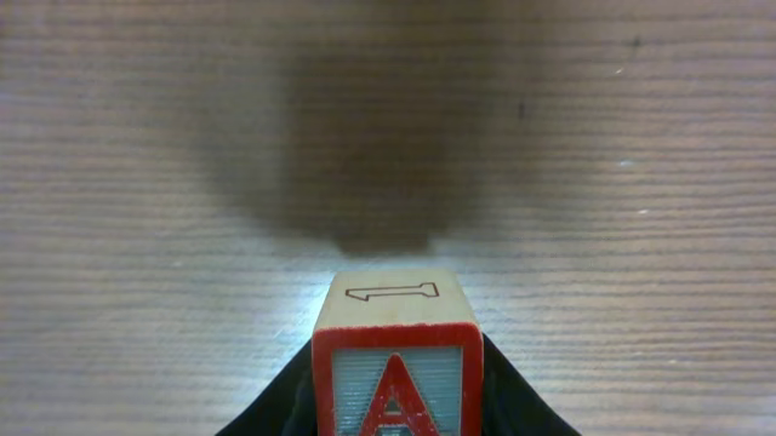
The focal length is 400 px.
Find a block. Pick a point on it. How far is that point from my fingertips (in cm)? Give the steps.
Where the fingertips would meet: at (387, 357), depth ≈ 9.5 cm
Block: at (397, 337), depth ≈ 6.8 cm
Forward = object depth − fingertip depth = 6.8 − 9.5 = -2.7 cm
Right of the fingertips ≈ 0.2 cm
Down from the fingertips ≈ -1.3 cm
Straight-line distance = √(forward² + right² + down²) = √((-2.7)² + 0.2² + (-1.3)²) = 3.0 cm
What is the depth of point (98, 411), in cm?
13.4
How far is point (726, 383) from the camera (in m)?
0.143
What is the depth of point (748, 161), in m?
0.125
